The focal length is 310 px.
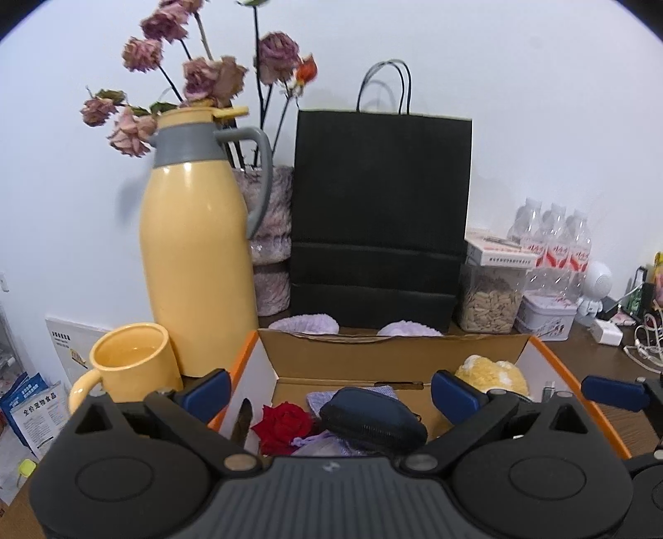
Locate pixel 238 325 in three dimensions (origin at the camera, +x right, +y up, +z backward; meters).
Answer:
(-0.111, -0.031, -0.352)

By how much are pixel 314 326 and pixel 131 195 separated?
525 mm

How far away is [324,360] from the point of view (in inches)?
13.08

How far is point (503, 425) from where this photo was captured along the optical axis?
0.08m

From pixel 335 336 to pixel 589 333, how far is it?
517mm

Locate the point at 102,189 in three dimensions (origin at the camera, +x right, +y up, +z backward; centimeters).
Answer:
(-54.6, 26.1, -54.8)

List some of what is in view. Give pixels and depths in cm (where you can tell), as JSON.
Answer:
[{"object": "yellow mug", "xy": [129, 365]}, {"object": "yellow thermos jug", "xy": [195, 265], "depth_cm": 29.8}, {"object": "black paper bag", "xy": [379, 216], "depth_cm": 41.8}, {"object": "open cardboard box", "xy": [373, 361], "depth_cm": 33.1}, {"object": "dark blue zip pouch", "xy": [373, 419], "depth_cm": 17.4}]

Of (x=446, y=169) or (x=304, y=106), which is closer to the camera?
(x=446, y=169)

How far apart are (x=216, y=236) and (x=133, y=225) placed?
1.444 ft

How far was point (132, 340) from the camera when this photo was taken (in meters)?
0.30

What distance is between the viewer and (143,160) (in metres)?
0.52

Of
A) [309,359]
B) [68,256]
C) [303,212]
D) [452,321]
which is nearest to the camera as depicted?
[309,359]

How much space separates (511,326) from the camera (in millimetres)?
450

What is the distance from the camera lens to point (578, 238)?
44.6 centimetres

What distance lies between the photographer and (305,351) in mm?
328

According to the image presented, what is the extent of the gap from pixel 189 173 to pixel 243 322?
7.23 inches

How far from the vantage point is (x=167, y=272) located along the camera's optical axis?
293mm

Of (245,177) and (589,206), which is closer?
(245,177)
